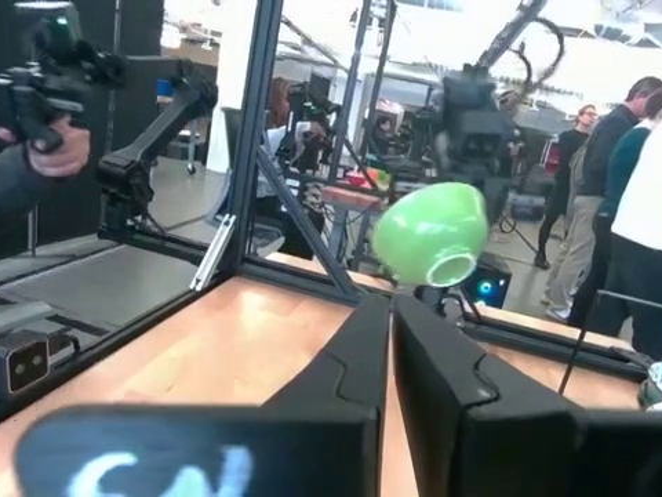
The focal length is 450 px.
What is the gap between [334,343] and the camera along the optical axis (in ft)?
0.26

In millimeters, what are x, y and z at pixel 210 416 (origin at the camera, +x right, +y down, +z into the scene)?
(-9, 13, 36)

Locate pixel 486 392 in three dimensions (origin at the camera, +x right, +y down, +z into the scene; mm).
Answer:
(22, 20, 63)

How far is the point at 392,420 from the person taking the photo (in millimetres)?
494

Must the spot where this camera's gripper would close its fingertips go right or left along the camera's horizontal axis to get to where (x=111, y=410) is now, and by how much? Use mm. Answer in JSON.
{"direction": "left", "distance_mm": 31}

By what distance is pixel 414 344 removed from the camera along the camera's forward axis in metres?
0.09

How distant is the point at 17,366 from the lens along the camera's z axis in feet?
1.29

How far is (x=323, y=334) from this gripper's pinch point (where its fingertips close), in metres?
0.56

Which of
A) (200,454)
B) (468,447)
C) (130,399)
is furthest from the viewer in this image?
(130,399)

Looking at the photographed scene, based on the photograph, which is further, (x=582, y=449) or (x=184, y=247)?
(x=184, y=247)

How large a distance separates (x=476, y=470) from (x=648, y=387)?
0.47 m

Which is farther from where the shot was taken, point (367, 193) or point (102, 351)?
point (367, 193)

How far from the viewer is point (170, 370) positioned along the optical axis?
0.51 m

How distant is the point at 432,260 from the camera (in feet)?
1.41

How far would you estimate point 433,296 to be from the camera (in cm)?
74.9

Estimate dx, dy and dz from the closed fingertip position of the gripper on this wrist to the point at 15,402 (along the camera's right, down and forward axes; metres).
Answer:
(-0.290, 0.117, 0.292)

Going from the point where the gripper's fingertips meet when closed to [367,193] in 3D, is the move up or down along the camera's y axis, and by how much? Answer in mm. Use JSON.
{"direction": "up", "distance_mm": 265}

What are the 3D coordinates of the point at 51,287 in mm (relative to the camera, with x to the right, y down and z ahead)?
(-1405, 198, 2289)

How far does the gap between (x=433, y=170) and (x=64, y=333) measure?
0.43 m

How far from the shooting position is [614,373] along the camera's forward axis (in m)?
0.71

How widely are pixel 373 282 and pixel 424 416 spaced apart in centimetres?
79.9

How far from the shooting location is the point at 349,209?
198.0cm

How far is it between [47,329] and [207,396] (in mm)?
166

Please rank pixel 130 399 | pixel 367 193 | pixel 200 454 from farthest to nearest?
pixel 367 193 → pixel 130 399 → pixel 200 454

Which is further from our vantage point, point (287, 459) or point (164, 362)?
point (164, 362)

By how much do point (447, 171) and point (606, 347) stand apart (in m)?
0.50

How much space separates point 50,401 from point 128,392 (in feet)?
0.22
